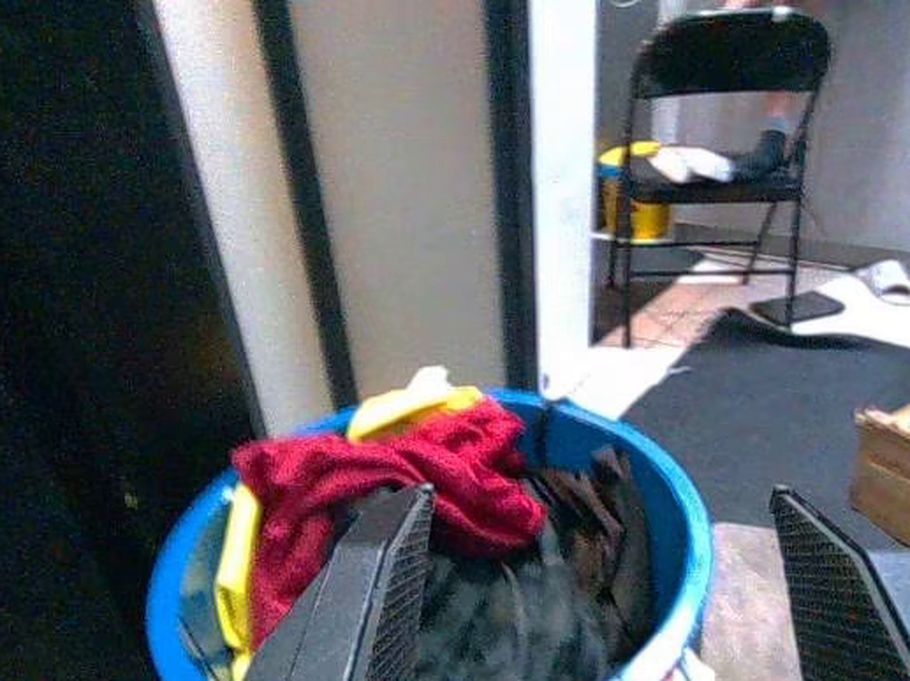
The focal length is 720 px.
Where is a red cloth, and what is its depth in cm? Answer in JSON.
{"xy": [303, 475], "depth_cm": 44.3}
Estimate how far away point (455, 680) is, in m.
0.438
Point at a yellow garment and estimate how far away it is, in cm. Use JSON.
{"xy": [236, 562], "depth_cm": 43.0}
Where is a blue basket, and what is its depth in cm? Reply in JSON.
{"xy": [678, 527], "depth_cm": 42.7}
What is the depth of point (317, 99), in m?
0.936
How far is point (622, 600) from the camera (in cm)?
47.3
